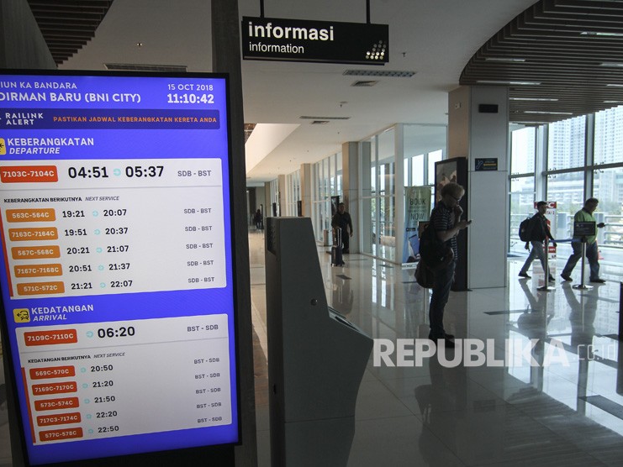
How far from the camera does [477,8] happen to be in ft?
16.7

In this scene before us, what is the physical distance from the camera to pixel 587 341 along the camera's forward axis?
16.9 ft

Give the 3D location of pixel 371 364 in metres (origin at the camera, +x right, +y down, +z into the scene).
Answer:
(0.61, 1.34, 4.52)

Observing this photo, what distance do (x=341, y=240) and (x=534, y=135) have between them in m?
7.49

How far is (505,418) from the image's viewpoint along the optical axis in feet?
10.9

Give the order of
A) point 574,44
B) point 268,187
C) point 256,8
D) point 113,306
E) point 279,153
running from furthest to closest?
1. point 268,187
2. point 279,153
3. point 574,44
4. point 256,8
5. point 113,306

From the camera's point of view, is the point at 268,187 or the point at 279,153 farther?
the point at 268,187

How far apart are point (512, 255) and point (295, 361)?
15.1 meters

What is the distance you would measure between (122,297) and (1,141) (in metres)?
0.58

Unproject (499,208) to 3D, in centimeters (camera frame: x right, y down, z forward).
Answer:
(367, -48, 863)

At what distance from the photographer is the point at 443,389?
12.7 feet

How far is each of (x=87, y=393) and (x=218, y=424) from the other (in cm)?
44

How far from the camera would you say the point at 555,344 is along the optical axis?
5.04 m

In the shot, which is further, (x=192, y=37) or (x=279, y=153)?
(x=279, y=153)

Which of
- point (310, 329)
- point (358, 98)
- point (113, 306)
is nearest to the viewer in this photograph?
point (113, 306)

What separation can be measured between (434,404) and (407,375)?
638 millimetres

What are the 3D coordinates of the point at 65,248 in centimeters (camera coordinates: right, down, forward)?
(-76, 5, 135)

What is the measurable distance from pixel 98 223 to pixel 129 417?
0.65m

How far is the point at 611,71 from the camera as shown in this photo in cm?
735

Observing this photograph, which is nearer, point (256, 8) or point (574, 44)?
point (256, 8)

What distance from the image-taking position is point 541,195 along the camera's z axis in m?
14.2

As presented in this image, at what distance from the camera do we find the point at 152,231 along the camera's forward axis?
1390mm

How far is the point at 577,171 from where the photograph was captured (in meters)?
12.6
